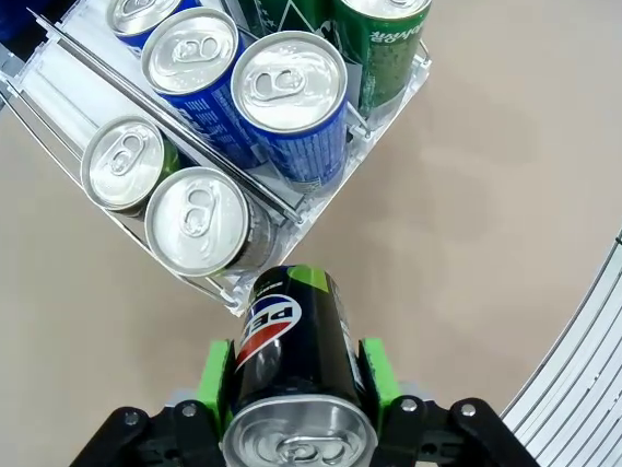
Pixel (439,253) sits 29 cm from the camera.
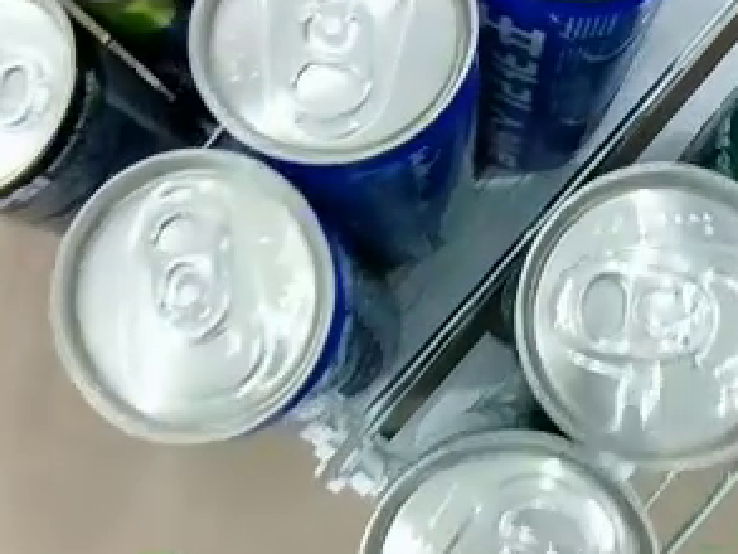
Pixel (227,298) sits 15 cm from the camera.
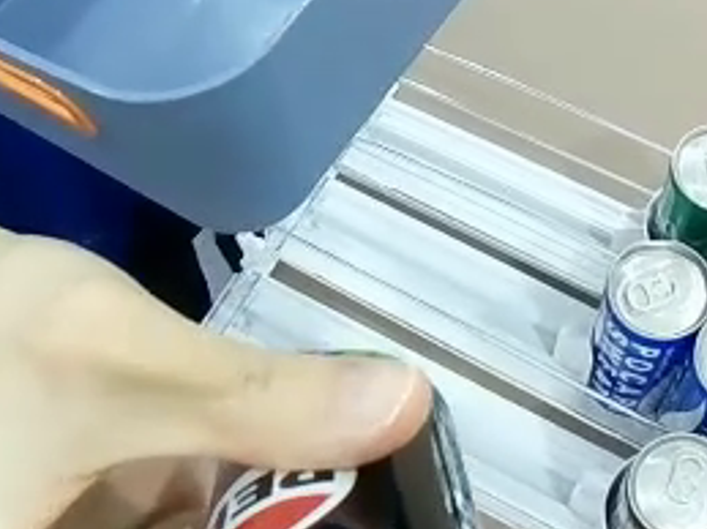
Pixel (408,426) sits 17 cm from the camera.
